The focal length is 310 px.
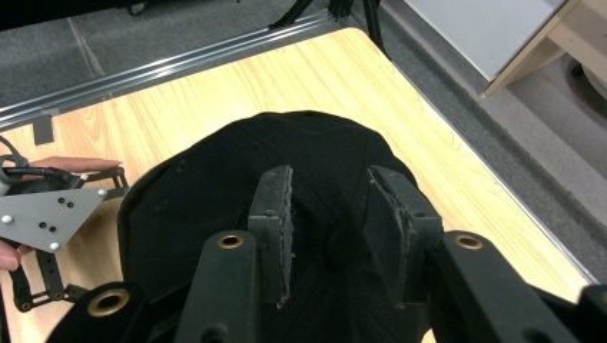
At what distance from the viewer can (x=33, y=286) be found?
30.6 cm

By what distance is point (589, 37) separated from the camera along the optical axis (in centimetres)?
102.8

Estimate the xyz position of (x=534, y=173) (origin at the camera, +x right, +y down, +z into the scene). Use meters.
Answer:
(0.932, 0.005, 1.235)

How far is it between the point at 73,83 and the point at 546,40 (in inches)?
71.34

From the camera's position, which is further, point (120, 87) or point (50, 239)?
point (120, 87)

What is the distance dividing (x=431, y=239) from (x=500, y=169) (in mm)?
1382

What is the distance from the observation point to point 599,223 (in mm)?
1161

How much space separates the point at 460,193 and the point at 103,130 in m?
0.50

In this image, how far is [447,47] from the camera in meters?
1.46

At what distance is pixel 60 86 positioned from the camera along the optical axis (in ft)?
3.80

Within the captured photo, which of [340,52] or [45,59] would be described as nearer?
[340,52]

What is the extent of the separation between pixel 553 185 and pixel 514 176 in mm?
157

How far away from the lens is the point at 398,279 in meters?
0.08

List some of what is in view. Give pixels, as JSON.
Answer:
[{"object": "black cloth", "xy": [214, 186]}]

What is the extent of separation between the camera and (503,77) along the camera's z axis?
130.2 cm

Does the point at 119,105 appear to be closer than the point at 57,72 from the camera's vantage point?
Yes

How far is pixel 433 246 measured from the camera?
7.4 cm

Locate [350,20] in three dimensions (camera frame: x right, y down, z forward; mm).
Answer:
(236, -748, 1523)
